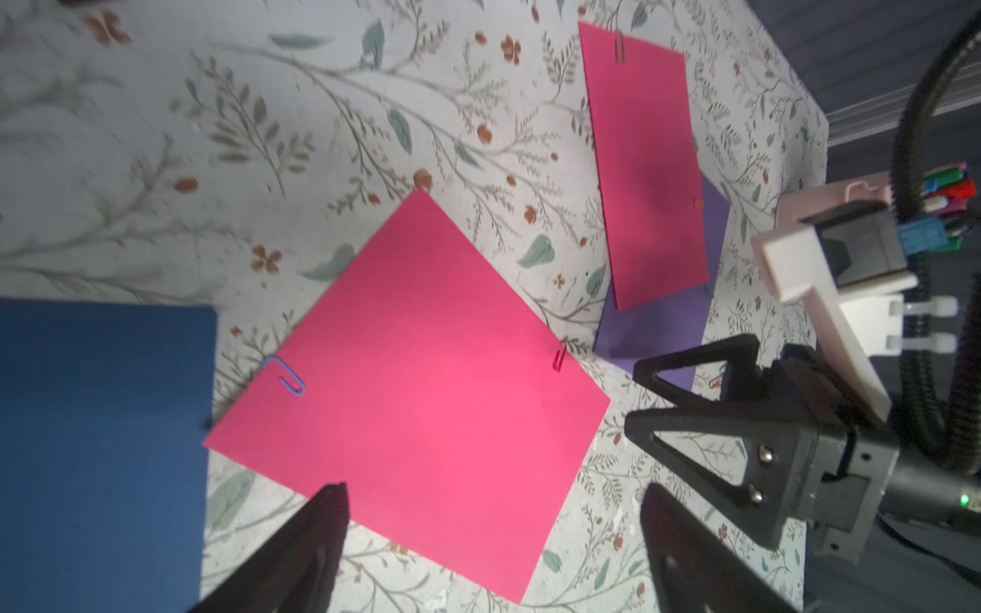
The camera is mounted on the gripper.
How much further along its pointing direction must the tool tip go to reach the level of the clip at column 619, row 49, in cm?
Roughly 28.1cm.

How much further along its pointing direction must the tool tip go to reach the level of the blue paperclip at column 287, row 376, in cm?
Roughly 6.7cm.

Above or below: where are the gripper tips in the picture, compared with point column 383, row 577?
In the picture, the gripper tips are above point column 383, row 577.

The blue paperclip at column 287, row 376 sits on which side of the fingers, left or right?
Left for the blue paperclip at column 287, row 376.

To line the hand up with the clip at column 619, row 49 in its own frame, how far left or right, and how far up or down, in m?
Move 0.107m right and 0.137m up.

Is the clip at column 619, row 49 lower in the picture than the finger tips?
No.

